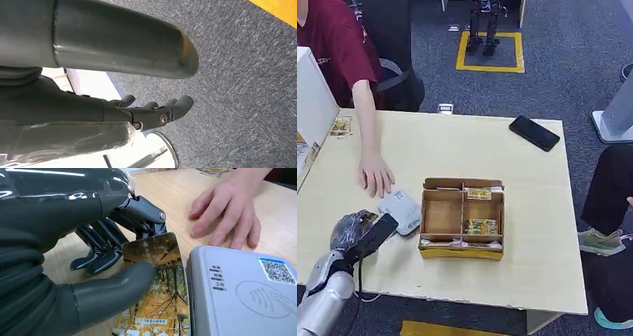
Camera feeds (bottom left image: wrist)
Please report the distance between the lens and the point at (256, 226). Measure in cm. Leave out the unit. 20.5
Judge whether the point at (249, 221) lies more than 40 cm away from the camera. No
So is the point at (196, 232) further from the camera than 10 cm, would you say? Yes
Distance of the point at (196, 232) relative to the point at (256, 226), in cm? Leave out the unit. 8.5
